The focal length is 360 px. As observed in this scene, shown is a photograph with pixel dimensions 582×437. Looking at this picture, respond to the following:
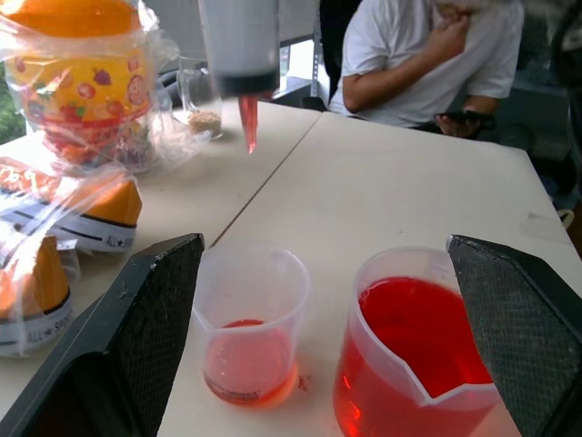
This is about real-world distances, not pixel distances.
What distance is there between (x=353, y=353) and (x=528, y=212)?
40.2 centimetres

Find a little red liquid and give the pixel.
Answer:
[244,365]

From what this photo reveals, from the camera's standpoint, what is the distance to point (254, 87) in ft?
0.62

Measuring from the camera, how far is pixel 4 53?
0.35 metres

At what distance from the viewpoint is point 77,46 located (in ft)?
1.16

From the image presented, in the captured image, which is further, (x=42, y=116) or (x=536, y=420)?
(x=42, y=116)

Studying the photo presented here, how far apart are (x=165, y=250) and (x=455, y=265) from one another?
0.08 metres

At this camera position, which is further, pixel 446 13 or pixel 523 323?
pixel 446 13

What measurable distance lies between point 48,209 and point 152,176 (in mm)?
186

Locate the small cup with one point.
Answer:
[250, 322]

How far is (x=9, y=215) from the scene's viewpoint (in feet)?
0.93

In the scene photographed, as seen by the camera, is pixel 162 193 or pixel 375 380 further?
pixel 162 193

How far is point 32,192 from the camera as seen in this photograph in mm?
304

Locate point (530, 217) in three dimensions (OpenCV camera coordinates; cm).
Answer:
(31.0, -0.7, 45.8)

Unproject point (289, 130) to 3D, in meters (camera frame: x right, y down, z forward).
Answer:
(-0.002, -0.161, 0.629)

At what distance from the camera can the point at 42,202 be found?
29.4 centimetres

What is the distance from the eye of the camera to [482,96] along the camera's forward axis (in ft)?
3.51

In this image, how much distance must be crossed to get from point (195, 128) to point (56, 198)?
293 mm

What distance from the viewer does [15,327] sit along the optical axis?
234 mm
